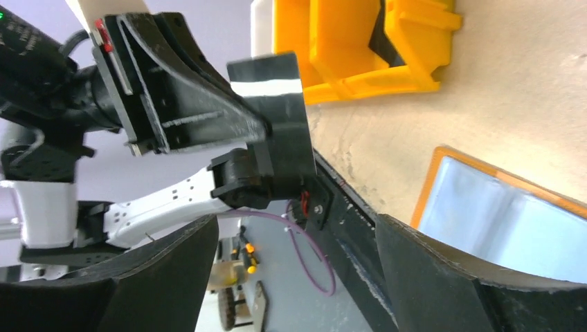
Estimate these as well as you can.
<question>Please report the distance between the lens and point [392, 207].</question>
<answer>That's 0.336 meters.</answer>
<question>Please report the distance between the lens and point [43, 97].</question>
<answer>That's 0.238 meters.</answer>
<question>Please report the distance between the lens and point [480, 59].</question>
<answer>That's 0.236 meters.</answer>
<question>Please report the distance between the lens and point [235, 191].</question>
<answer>That's 0.431 meters.</answer>
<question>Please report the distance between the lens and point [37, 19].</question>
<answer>That's 0.493 meters.</answer>
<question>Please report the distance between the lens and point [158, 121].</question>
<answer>That's 0.219 meters.</answer>
